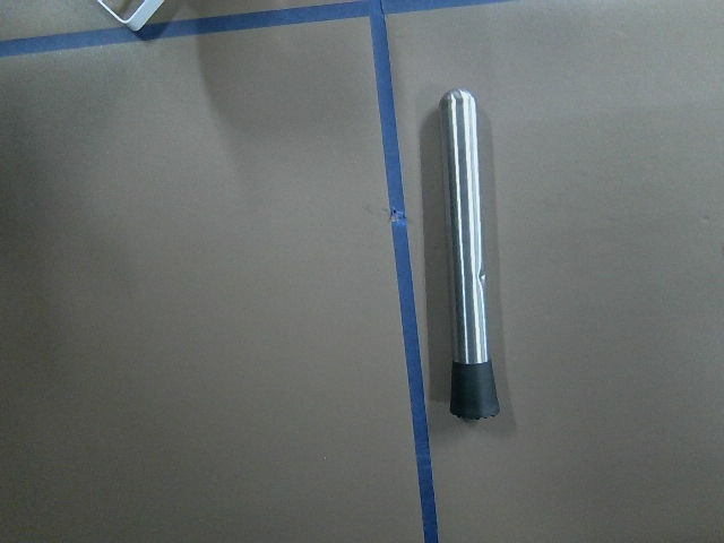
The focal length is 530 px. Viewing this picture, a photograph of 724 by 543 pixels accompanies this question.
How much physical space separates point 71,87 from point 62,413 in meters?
0.214

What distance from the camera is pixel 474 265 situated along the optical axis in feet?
1.099

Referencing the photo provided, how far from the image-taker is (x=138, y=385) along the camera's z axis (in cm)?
35.2

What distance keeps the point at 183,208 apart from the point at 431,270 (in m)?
0.168

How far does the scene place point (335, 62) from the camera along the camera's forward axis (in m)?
0.339

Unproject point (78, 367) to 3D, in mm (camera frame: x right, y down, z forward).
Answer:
(-189, 62, 350)

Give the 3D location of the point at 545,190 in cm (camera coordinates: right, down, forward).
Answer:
(12.2, -5.6, 34.9)

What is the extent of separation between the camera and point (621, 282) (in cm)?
35.6

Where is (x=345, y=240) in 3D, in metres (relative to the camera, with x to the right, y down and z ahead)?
(-0.011, -0.023, 0.348)

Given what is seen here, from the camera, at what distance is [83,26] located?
33.2 centimetres

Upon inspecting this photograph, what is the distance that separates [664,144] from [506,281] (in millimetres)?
138

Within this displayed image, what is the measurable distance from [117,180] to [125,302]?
0.262 ft

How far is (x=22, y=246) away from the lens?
0.343 metres

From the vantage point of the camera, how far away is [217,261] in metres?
0.347

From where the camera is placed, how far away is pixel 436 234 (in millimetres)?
350

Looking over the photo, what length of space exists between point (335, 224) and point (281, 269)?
0.047 m

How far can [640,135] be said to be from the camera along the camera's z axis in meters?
0.348

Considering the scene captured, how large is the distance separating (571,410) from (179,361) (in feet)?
0.883
